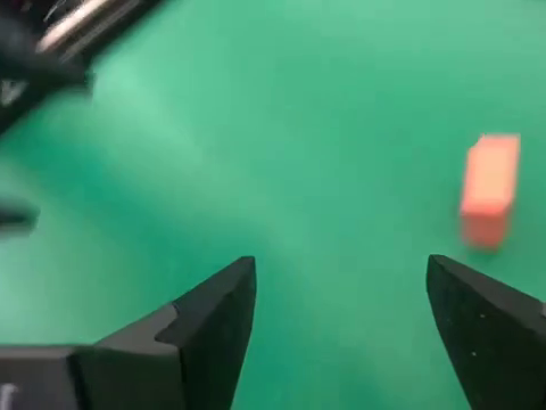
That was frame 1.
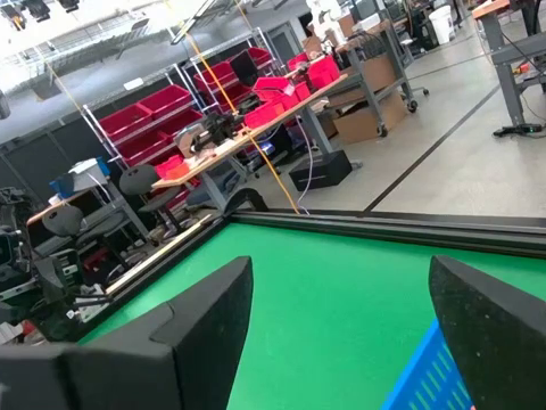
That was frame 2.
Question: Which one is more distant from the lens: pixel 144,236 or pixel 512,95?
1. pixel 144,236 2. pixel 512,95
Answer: 1

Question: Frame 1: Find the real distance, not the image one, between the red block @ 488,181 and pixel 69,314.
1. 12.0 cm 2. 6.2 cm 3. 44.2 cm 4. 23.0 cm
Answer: 4

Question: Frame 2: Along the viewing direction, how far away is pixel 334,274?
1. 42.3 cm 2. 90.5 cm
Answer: 1

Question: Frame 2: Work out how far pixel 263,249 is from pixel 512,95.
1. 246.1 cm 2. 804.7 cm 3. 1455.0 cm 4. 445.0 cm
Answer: 1

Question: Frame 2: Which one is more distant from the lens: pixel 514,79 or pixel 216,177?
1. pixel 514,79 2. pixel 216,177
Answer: 2

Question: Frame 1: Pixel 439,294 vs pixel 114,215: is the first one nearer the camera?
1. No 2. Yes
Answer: 2

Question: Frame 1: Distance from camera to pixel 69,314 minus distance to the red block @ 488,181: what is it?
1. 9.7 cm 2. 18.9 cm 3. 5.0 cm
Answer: 1

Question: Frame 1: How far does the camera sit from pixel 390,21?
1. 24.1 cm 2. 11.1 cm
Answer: 1

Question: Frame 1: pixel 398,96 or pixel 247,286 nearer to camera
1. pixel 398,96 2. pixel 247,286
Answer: 2

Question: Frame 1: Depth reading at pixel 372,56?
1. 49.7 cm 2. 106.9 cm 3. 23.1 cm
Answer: 3

